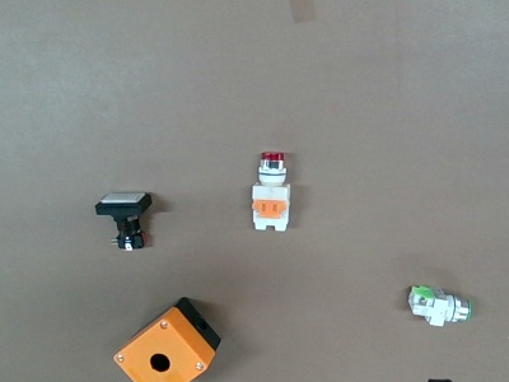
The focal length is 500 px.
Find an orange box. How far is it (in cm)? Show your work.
Location: (174, 348)
Endpoints: (148, 326), (191, 379)
Apparent size = √((191 − 148)² + (379 − 326)²) = 68 px
Real size ≈ 7.3 cm
Depth = focal length × real size ÷ apparent size = 500 × 7.3 ÷ 68 = 53.7 cm
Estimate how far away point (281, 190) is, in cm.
51.8
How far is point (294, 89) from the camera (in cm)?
51.9
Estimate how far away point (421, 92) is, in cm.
51.3
